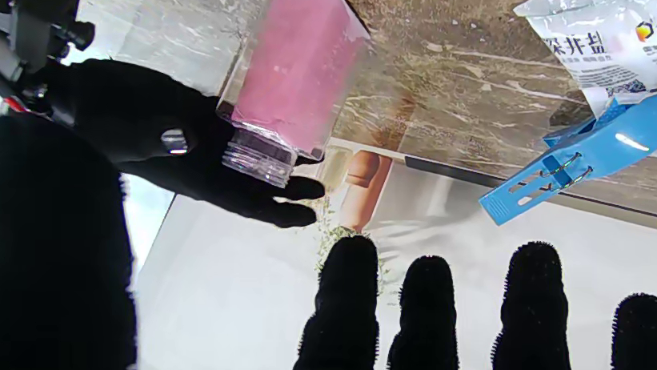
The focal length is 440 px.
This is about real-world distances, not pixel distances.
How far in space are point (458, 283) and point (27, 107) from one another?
1.908 ft

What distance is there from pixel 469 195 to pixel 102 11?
0.58 meters

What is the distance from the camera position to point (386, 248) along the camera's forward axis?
0.79 metres

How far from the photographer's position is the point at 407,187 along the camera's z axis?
2.635 feet

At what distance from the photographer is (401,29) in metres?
0.31

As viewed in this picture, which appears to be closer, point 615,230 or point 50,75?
point 50,75

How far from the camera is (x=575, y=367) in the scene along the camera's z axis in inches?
20.54

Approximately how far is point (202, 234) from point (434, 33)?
98.2 cm

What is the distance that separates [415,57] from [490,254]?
421 mm

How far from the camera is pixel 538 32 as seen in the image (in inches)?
8.74

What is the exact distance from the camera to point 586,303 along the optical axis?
1.776ft

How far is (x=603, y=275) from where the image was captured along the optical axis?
1.770 ft

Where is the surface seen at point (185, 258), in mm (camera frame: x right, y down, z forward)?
(-362, 193, 1190)

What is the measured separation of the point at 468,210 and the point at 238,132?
49.4 cm

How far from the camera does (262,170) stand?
0.32 m

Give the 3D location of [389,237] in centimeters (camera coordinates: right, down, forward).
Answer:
(11.5, 9.7, 79.6)

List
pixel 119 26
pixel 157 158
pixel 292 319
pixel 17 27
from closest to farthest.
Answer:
pixel 17 27
pixel 157 158
pixel 119 26
pixel 292 319

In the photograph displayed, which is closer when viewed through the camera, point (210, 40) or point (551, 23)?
point (551, 23)

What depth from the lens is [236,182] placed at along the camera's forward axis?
0.36 metres

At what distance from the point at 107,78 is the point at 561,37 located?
285mm

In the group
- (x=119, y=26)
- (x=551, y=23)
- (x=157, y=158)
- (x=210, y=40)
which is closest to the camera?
(x=551, y=23)

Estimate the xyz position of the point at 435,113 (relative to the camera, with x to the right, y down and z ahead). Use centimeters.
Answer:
(11.2, -7.4, 44.8)

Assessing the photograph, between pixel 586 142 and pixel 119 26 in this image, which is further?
pixel 119 26
